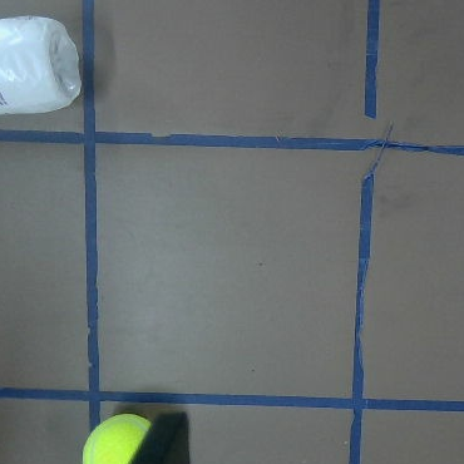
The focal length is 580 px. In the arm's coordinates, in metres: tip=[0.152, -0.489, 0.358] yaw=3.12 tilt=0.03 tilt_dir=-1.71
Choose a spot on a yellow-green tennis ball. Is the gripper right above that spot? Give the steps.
Yellow-green tennis ball: pixel (110, 445)
Going straight down, the gripper lands at: (334, 248)
Gap right in the image ≈ -0.196 m
Gap up in the image ≈ -0.159 m
Image right, in the arm's axes = (cos(yaw), sin(yaw)) = (cos(3.12), sin(3.12)) = (-1.000, 0.022)
Image up, in the arm's axes = (-sin(yaw), cos(yaw)) = (-0.022, -1.000)
Move = gap right × image right + gap up × image up = -0.196 × (-1.000, 0.022) + (-0.159) × (-0.022, -1.000) = (0.199, 0.155) m
Target = tip + move = (0.152, -0.489) + (0.199, 0.155) = (0.351, -0.334) m
Distance to move = √(0.199² + 0.155²) = 0.252 m
Lined up (within 0.02 m)? 0.252 ≥ 0.02, so no
